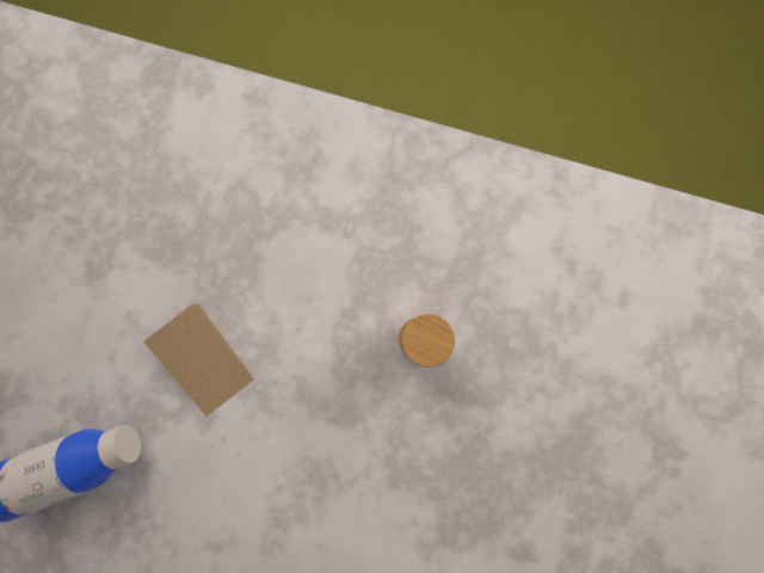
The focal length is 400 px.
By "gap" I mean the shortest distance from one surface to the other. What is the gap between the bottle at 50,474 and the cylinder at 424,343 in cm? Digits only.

23

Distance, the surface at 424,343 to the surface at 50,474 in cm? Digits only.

29

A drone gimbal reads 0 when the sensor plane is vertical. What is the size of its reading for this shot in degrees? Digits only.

83

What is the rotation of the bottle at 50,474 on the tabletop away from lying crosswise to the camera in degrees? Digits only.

21

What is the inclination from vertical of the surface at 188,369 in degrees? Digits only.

81

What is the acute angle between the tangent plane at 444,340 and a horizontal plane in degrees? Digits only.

0

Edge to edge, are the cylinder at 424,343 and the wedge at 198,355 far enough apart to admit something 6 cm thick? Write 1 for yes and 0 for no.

1

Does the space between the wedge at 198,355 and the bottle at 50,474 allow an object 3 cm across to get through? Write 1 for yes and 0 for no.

1

